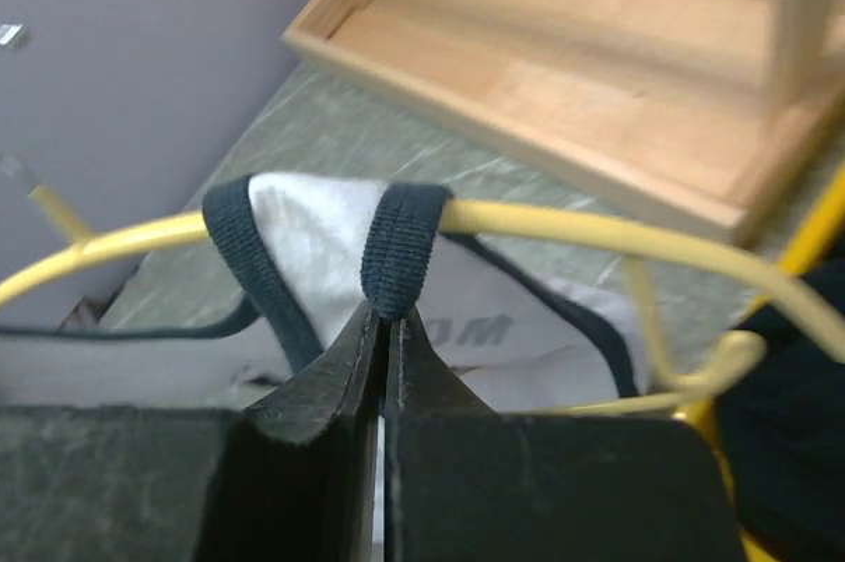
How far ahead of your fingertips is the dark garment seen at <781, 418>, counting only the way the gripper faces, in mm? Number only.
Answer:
23
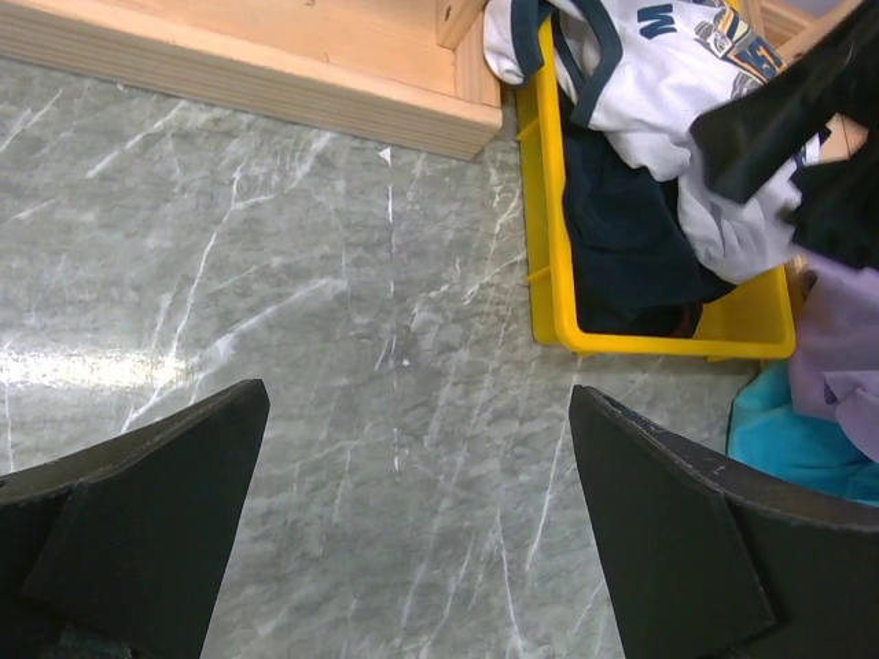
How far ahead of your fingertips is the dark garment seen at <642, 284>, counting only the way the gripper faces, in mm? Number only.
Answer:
190
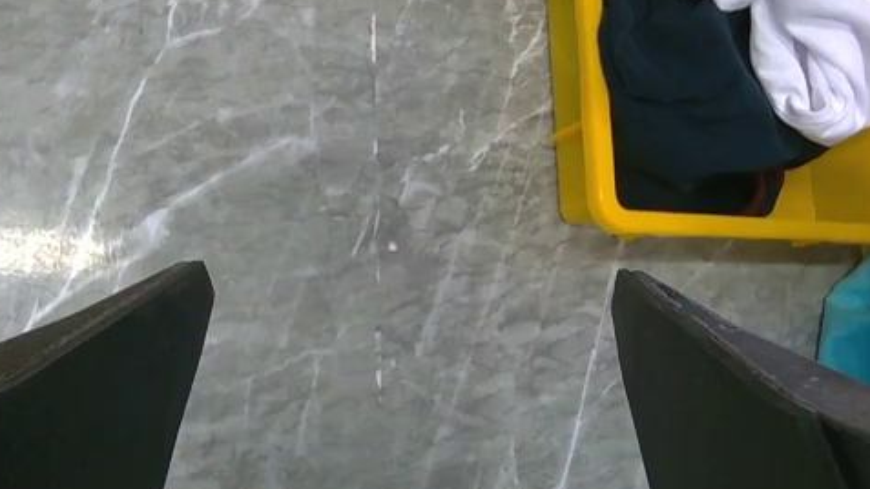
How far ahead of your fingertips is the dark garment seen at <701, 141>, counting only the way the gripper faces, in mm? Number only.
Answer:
191
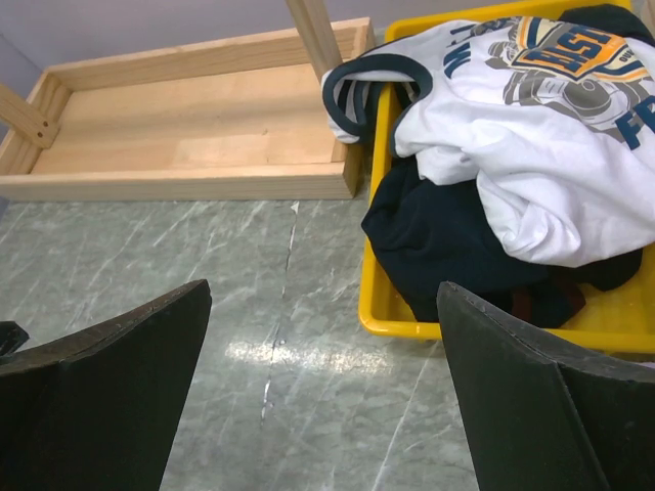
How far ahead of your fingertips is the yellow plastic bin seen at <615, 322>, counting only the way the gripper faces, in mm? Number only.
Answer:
84
